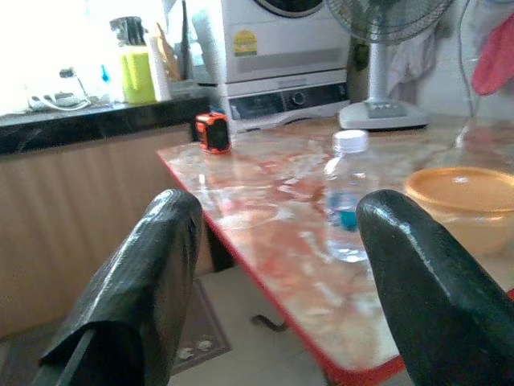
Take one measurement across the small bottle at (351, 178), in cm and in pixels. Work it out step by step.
Physical span ≈ 14.0 cm
Endpoints: (350, 130), (353, 261)
Span in pixels = √((353 − 350)² + (261 − 130)²) = 131 px
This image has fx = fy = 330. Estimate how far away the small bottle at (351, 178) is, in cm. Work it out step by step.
Depth = focal length × physical span ÷ span in pixels = 330 × 14.0 ÷ 131 = 35.3 cm
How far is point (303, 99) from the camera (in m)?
1.349
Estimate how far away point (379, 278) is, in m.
0.090
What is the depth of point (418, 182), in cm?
40.6
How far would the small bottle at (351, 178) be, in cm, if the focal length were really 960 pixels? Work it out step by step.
Depth = focal length × physical span ÷ span in pixels = 960 × 14.0 ÷ 131 = 102.6 cm
